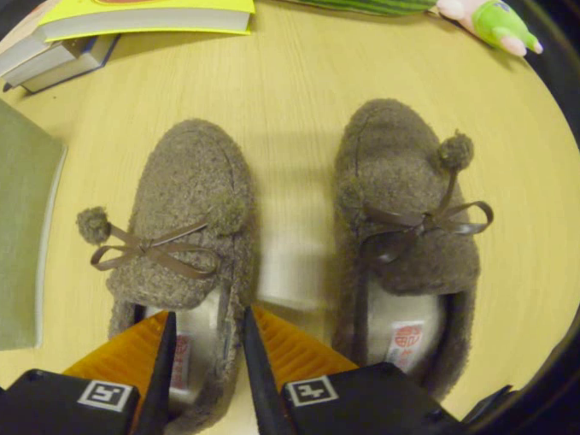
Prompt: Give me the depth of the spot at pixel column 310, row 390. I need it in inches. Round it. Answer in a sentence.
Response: I'd estimate 3 in.

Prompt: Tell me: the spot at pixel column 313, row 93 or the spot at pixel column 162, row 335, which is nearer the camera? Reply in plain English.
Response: The spot at pixel column 162, row 335, by the look of it.

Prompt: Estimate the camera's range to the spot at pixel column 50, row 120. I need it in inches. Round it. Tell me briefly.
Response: Approximately 9 in.

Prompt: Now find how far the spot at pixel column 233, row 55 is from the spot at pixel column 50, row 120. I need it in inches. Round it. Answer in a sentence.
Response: That's roughly 10 in.

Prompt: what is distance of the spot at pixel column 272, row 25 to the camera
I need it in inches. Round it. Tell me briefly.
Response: About 11 in.

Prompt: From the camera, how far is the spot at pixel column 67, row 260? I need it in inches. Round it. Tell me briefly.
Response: Roughly 8 in from the viewpoint.

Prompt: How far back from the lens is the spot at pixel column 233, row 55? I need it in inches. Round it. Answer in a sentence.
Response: That's 10 in.

